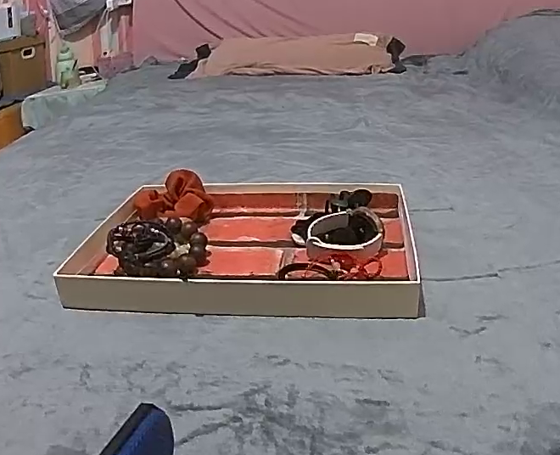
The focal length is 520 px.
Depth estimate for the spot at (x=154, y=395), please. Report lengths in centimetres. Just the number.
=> 35
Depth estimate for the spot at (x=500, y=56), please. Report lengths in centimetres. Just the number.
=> 152
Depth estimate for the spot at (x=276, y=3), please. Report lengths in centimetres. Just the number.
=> 194
